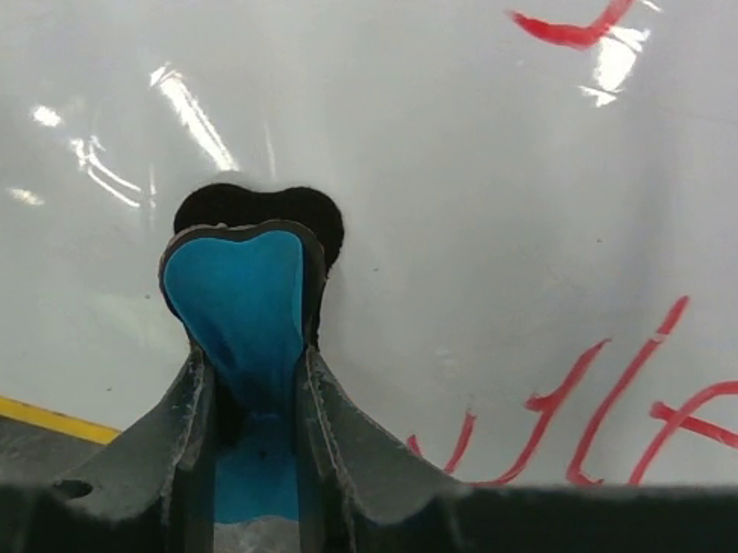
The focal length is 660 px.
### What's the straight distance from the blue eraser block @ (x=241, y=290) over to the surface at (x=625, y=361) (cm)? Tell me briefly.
Between the blue eraser block @ (x=241, y=290) and the surface at (x=625, y=361), the distance is 9.0 cm.

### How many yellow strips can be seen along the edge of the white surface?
There is one yellow strip.

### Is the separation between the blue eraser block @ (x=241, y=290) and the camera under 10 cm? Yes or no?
no

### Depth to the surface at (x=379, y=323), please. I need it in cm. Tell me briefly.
The surface at (x=379, y=323) is at a depth of 16.7 cm.

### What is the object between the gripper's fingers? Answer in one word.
Eraser

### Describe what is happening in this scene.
A dark two-fingered gripper is closed around a blue eraser with a dark layer, over a glossy white board. Red marker strokes run across the right side of the board, and lights are reflected in its surface. A yellow strip and a grey floor show at the lower left.

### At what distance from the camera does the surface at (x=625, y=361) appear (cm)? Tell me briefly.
Looking through the camera, the surface at (x=625, y=361) is about 15.9 cm away.

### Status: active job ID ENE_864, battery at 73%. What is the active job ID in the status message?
The active job ID is ENE_864.

